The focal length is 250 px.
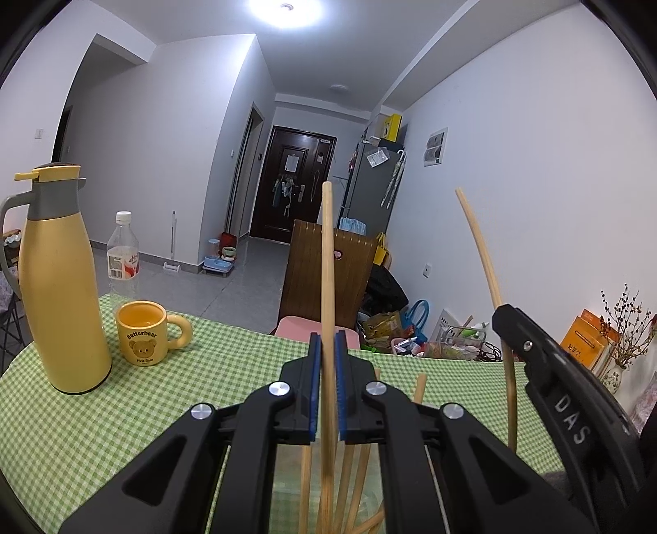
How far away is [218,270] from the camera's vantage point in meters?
2.57

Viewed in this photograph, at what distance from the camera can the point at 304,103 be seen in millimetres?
3587

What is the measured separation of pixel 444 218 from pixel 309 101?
343.1 cm

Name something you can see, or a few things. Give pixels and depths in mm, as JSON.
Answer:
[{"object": "upright chopstick", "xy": [327, 263], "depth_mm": 149}]

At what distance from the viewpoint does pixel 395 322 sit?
58.25 inches

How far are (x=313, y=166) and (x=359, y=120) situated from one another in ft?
3.97

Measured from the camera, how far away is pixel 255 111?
2.86 meters

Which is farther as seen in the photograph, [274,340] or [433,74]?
[433,74]

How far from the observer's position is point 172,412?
272 mm

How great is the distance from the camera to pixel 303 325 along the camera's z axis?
1.12 metres

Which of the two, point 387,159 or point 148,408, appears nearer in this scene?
point 148,408

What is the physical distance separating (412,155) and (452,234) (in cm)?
140.5

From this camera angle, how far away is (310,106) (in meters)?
3.65

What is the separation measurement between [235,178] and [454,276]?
9.711 feet

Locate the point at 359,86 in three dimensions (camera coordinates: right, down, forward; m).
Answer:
(0.464, -2.655, 2.753)

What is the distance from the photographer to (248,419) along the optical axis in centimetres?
6.4

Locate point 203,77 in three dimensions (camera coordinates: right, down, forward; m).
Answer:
(-1.276, -2.079, 1.772)

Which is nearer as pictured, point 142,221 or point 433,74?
point 433,74
